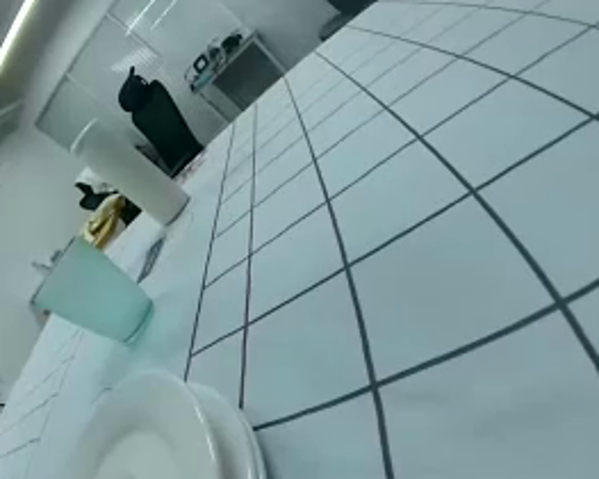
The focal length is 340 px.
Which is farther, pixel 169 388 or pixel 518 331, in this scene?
pixel 169 388

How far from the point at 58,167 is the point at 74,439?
19.384ft

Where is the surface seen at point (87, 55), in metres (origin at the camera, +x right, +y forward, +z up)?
(-2.844, 4.268, 2.828)

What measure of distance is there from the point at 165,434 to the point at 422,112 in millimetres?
246

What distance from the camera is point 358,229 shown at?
0.638ft

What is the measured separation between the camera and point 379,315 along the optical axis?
144 millimetres

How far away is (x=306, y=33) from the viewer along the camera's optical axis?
4.51 m

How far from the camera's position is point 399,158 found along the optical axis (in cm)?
21.6

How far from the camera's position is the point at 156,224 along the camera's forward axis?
0.55m

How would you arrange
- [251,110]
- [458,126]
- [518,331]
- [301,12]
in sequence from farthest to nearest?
[301,12], [251,110], [458,126], [518,331]

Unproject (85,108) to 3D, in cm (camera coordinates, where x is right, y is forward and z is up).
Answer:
(-313.6, 465.4, 218.8)

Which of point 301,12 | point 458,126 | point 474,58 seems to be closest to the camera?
point 458,126

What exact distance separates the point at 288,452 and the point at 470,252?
0.355 ft

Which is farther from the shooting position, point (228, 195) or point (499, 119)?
point (228, 195)

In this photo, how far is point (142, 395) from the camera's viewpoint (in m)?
0.14

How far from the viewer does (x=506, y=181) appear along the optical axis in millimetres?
152

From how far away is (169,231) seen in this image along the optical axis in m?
0.46

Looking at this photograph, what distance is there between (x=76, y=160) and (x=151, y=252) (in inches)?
235.47

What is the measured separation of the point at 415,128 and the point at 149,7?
5327 mm

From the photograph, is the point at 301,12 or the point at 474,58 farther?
the point at 301,12

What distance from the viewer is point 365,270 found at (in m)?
0.17

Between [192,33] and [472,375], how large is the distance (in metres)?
5.34

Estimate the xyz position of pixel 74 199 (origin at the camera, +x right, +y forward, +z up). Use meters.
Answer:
(-3.386, 4.628, 0.763)
